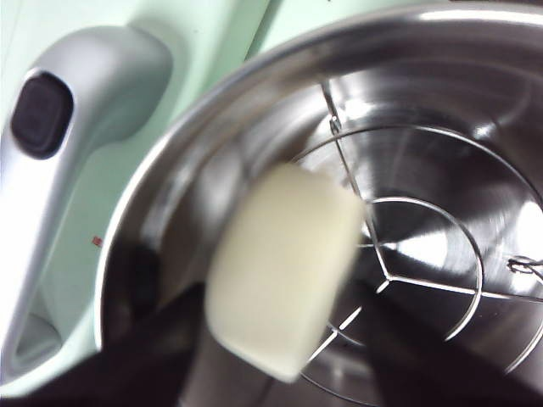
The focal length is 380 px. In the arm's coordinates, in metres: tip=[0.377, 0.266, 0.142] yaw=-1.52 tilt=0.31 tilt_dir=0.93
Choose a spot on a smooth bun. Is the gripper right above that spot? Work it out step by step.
Smooth bun: pixel (285, 266)
Where the gripper would land: (281, 294)
Error right in the image: about 0.005 m
Error up in the image: about 0.017 m
Image right, in the arm's axes = (cos(yaw), sin(yaw)) = (cos(-1.52), sin(-1.52)) = (0.051, -0.999)
Image up, in the arm's axes = (-sin(yaw), cos(yaw)) = (0.999, 0.051)
Move = error right * image right + error up * image up = 0.005 * (0.051, -0.999) + 0.017 * (0.999, 0.051) = (0.017, -0.004) m
Goal = tip + move = (0.377, 0.266) + (0.017, -0.004) = (0.394, 0.262) m
Distance to move = sqrt(0.017^2 + (-0.004)^2) = 0.017 m
Lined up (within 0.02 m)? 0.017 < 0.02, so yes
